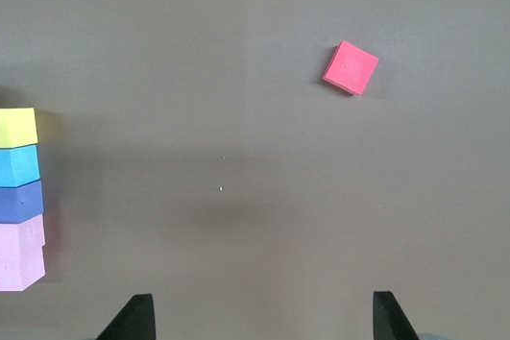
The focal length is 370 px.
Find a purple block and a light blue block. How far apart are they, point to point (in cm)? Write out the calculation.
Purple block: at (18, 205), depth ≈ 59.2 cm
Light blue block: at (3, 167), depth ≈ 58.0 cm
Offset across the image ≈ 6.2 cm
Depth offset = 59.2 − 58.0 = 1.2 cm
Straight-line distance = √(offset across the image² + depth offset²) = √(6.2² + 1.2²) = 6.3 cm
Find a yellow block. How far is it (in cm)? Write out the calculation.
Pixel: (3, 128)
Edges: (7, 108), (8, 148)
Size in pixels = √((8 − 7)² + (148 − 108)²) = 40 px
Physical size ≈ 6.1 cm
Depth = focal length × physical size / size in pixels = 370 × 6.1 / 40 = 56.4 cm
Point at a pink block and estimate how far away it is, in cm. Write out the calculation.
Pixel: (351, 66)
Edges: (340, 88), (360, 49)
Size in pixels = √((360 − 340)² + (88 − 49)²) = 44 px
Physical size ≈ 6.2 cm
Depth = focal length × physical size / size in pixels = 370 × 6.2 / 44 = 52.1 cm
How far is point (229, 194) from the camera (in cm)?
64.6
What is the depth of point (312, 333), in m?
0.693
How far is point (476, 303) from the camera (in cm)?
67.9
